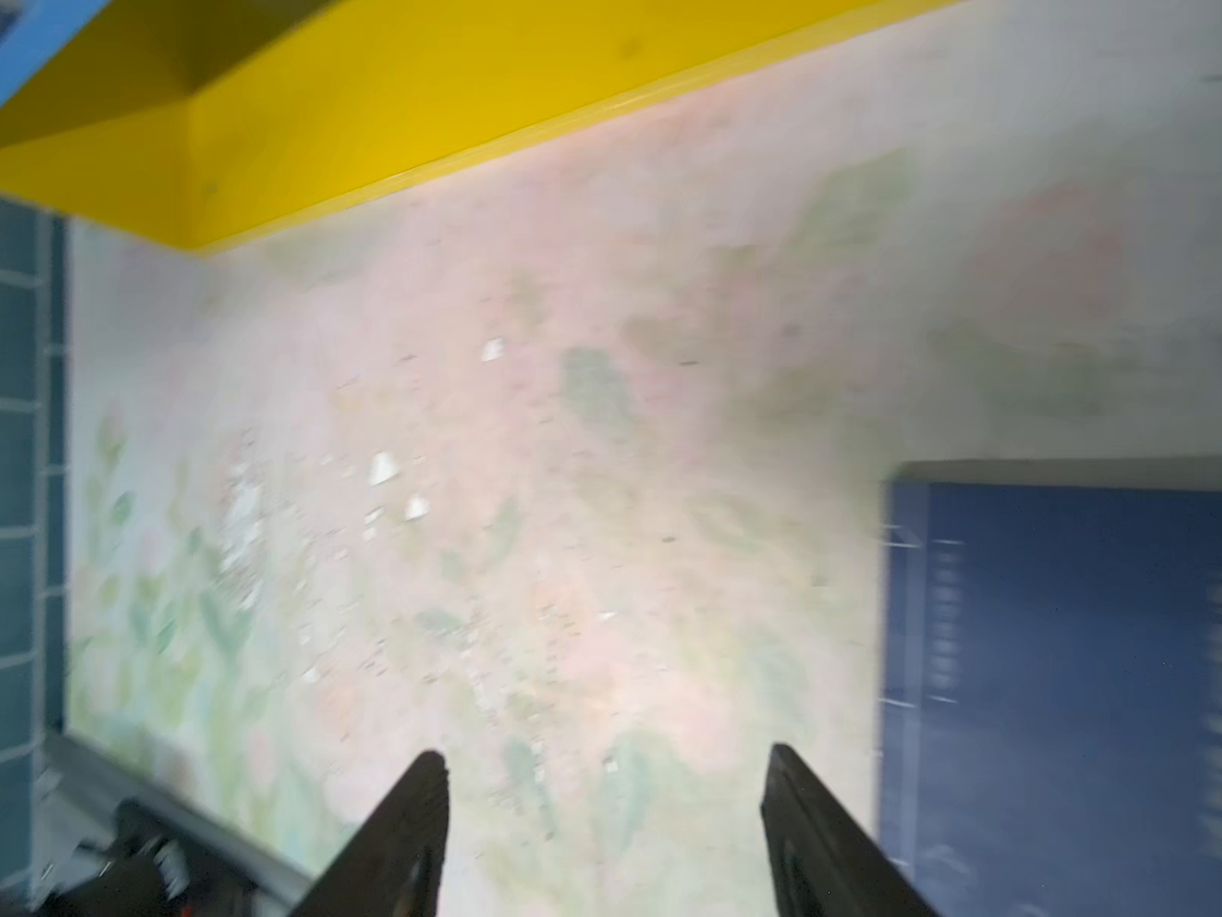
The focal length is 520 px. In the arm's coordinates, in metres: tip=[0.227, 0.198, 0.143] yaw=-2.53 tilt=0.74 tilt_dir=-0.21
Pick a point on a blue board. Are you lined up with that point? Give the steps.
Blue board: pixel (1075, 698)
Spot straight below the gripper: (762, 633)
Offset right in the image ≈ 0.089 m
Offset up in the image ≈ -0.005 m
Image right, in the arm's axes = (cos(yaw), sin(yaw)) = (cos(-2.53), sin(-2.53)) = (-0.819, -0.574)
Image up, in the arm's axes = (-sin(yaw), cos(yaw)) = (0.574, -0.819)
Move = offset right × image right + offset up × image up = 0.089 × (-0.819, -0.574) + (-0.005) × (0.574, -0.819) = (-0.076, -0.047) m
New position = tip + move = (0.227, 0.198) + (-0.076, -0.047) = (0.151, 0.151) m
Distance to move = √((-0.076)² + (-0.047)²) = 0.089 m
Lined up (within 0.02 m)? 0.089 ≥ 0.02, so no
